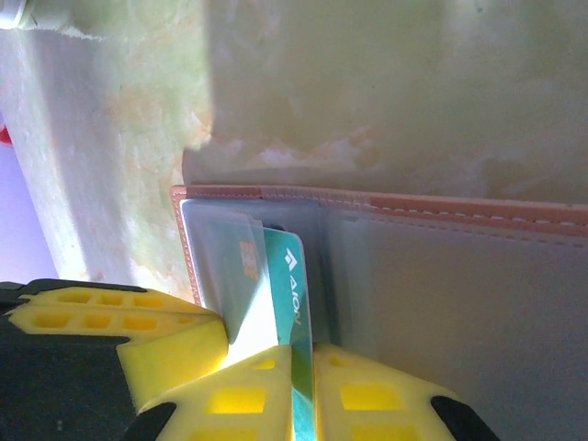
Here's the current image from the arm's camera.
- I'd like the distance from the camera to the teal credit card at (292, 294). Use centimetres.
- The depth is 8.8 centimetres.
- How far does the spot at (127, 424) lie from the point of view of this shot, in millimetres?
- Roughly 99 millimetres from the viewpoint.
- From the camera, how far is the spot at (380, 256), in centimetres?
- I'd say 8.5 centimetres.
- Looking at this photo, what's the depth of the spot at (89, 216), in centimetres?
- 28.2 centimetres, roughly.
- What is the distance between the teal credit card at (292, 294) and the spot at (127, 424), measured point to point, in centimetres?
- Around 6.2 centimetres.
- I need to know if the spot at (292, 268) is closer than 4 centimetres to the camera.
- no
